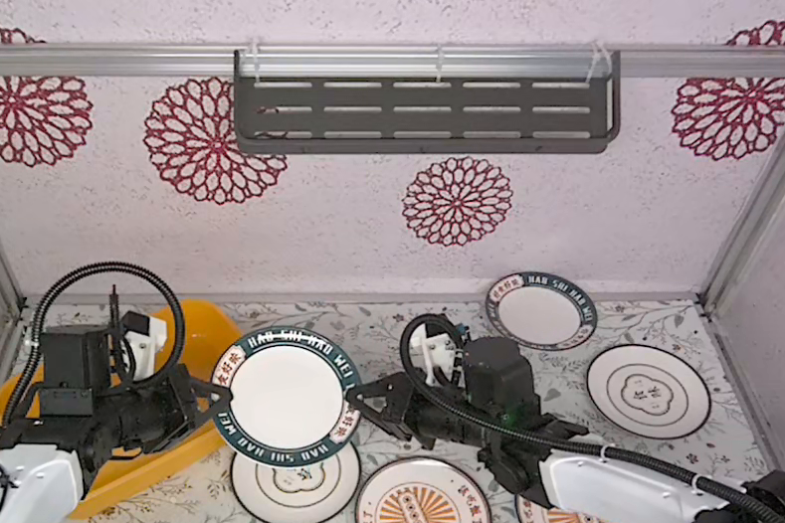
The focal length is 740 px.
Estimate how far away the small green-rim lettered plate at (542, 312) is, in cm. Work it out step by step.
Opposite edges: (490, 286), (595, 338)
Real size ≈ 18.9 cm
Apparent size = √((595 − 490)² + (338 − 286)²) = 117 px
Depth = focal length × real size / apparent size = 740 × 18.9 / 117 = 119.5 cm
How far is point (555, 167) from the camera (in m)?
1.113
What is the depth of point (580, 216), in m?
1.174
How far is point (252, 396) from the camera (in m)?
0.867
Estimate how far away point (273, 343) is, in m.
0.888
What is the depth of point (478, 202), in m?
1.162
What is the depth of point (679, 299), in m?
1.255
